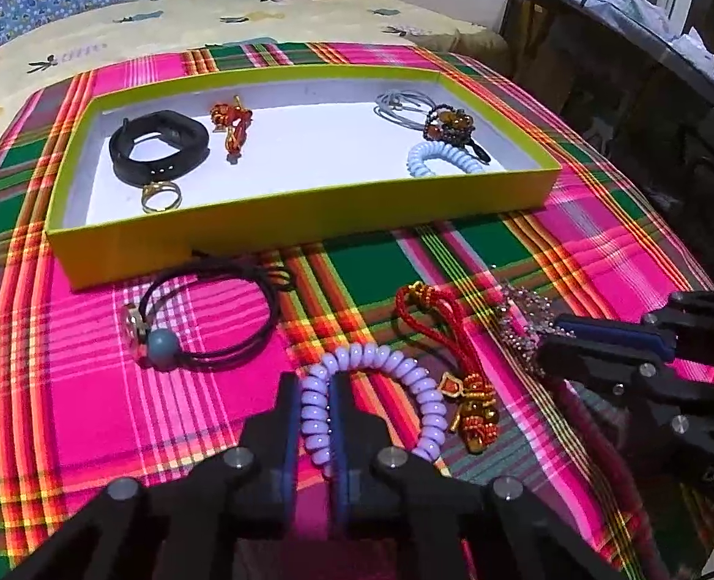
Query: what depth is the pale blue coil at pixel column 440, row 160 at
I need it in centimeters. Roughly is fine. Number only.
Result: 24
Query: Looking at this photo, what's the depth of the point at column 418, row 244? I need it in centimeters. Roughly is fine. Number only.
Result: 18
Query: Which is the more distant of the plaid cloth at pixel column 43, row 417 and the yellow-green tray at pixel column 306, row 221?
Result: yellow-green tray
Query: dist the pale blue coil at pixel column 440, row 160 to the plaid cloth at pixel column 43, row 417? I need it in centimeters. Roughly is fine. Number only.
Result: 26
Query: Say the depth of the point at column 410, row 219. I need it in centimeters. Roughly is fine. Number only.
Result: 18
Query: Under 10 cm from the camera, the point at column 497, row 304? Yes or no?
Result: No.
